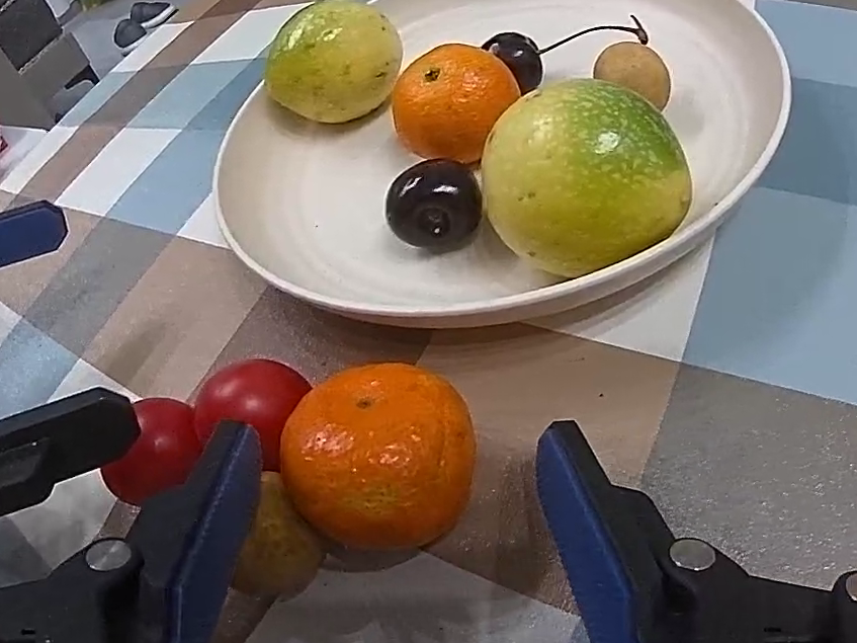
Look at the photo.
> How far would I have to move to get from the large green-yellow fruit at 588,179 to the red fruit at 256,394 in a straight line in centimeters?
~8.8 cm.
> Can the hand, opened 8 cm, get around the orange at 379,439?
Yes.
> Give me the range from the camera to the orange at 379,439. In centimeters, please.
~11.4 cm.
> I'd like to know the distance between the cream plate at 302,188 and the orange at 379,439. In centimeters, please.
~13.4 cm.
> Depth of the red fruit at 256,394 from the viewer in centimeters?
~14.0 cm.
